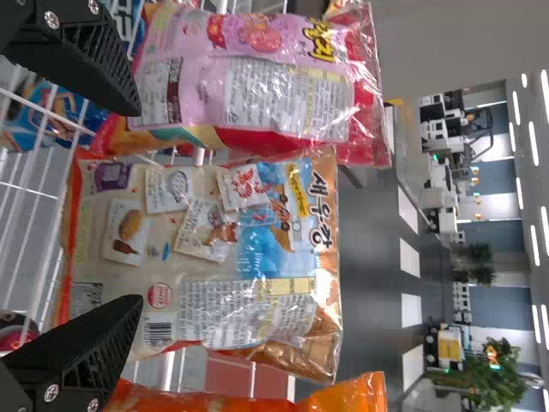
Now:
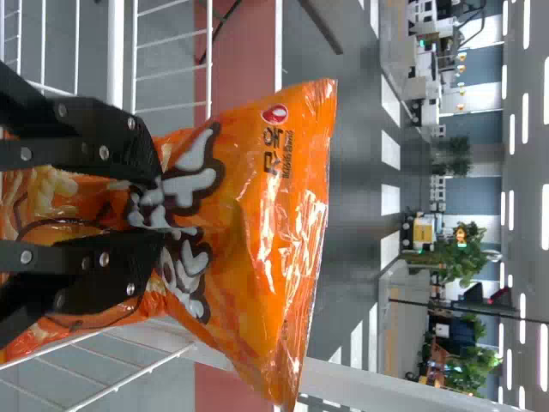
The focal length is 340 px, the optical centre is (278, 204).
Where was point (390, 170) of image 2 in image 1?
[410, 278]
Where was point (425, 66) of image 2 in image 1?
[440, 178]
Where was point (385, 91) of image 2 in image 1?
[402, 201]
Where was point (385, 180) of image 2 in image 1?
[405, 289]
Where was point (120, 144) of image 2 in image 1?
moved
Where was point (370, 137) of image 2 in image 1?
[388, 245]
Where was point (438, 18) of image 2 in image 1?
[449, 136]
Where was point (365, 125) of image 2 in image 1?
[384, 233]
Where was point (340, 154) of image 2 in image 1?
[359, 262]
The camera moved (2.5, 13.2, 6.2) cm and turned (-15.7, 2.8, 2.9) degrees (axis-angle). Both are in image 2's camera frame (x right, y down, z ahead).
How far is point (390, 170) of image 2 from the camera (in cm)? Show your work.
Match in image 1: (410, 278)
Lens distortion: small
With the camera's turn undone = (410, 278) rotated by (15.7, -2.8, -2.9) degrees = (390, 177)
Parallax in y = 177 - 170 = 7 px, too small to triangulate
Depth ≈ 600.7 cm
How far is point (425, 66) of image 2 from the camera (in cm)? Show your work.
Match in image 1: (440, 178)
Lens distortion: small
With the camera's turn undone = (440, 178) rotated by (15.7, -2.8, -2.9) degrees = (426, 73)
Parallax in y = 73 - 66 = 7 px, too small to triangulate
Depth ≈ 687.3 cm
